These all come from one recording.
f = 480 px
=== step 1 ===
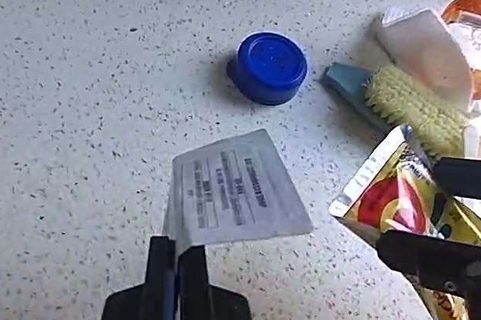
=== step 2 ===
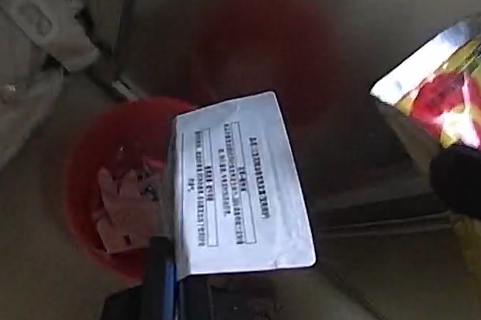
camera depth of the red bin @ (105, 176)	70cm
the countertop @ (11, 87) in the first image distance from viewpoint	28cm
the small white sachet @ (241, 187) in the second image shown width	3cm
